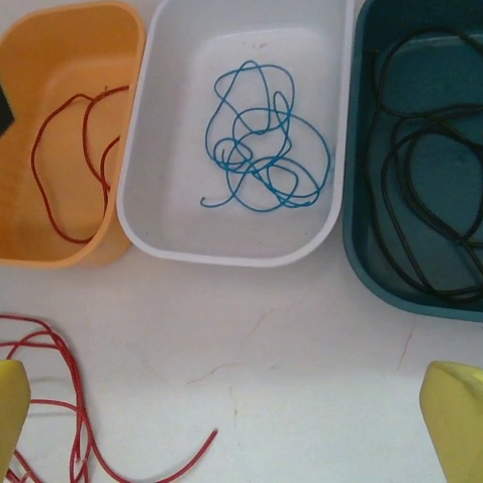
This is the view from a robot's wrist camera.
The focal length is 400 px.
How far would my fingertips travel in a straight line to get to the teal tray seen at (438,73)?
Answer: Approximately 13.1 in.
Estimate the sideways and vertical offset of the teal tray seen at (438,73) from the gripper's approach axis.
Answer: Right 6.8 in, up 2.0 in.
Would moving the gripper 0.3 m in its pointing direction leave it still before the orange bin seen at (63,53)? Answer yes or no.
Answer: Yes
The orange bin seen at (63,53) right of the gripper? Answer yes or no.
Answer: No
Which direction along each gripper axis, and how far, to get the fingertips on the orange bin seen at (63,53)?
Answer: Left 6.6 in, up 2.5 in, forward 15.1 in.
